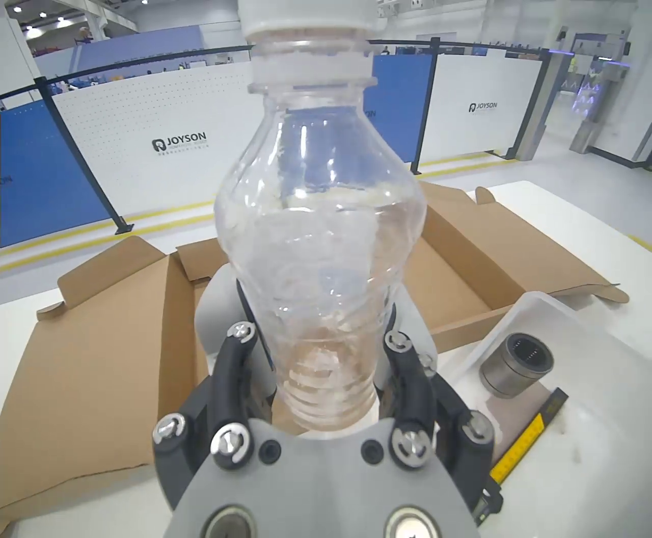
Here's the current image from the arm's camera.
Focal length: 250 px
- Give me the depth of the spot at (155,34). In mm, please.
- roughly 1879 mm
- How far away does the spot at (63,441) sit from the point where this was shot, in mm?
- roughly 234 mm
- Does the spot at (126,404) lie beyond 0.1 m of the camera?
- yep
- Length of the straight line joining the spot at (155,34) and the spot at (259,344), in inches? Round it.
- roughly 122 in
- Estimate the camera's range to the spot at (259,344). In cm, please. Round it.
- roughly 9 cm
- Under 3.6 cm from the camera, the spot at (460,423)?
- nope
